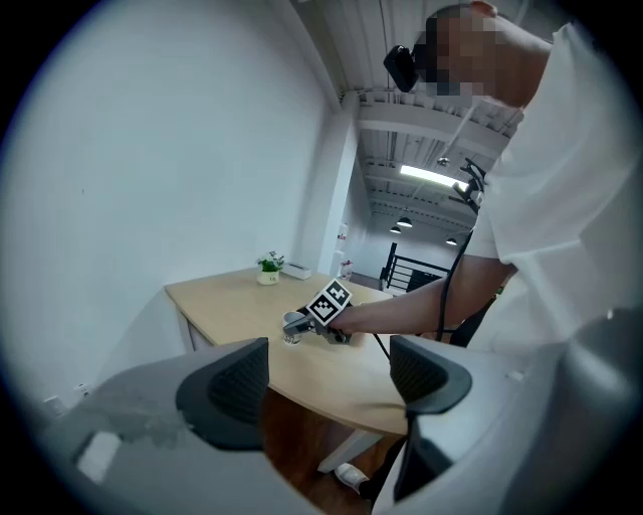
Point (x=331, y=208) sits 1.49 m from the camera.
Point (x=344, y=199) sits 1.75 m from the camera.
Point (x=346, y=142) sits 1.36 m from the camera.
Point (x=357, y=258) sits 4.87 m from the camera.
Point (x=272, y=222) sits 1.15 m from the camera.
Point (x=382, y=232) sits 4.51 m from the camera.
